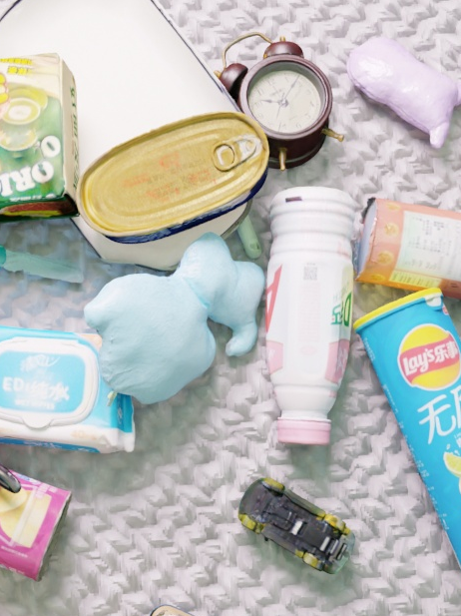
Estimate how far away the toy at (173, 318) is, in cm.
68.6
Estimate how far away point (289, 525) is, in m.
0.680
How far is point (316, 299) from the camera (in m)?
0.681
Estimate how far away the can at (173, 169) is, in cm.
69.4
